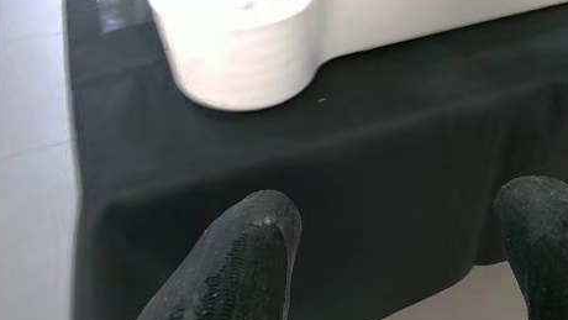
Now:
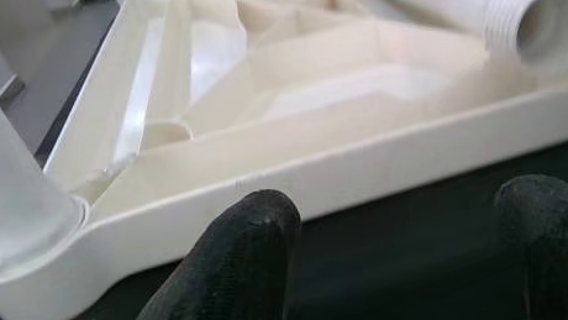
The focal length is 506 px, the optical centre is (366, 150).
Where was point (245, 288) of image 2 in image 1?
on the gripper
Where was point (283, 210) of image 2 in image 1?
on the gripper
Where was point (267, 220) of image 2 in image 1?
on the gripper
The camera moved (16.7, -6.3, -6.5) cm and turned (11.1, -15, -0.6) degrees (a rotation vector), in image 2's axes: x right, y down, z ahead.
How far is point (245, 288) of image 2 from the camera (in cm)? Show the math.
In image 1: it moves with the camera, so can't triangulate
Depth by eye ≈ 7.1 cm
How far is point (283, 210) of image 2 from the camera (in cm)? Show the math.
In image 1: it moves with the camera, so can't triangulate
Depth by eye ≈ 9.2 cm
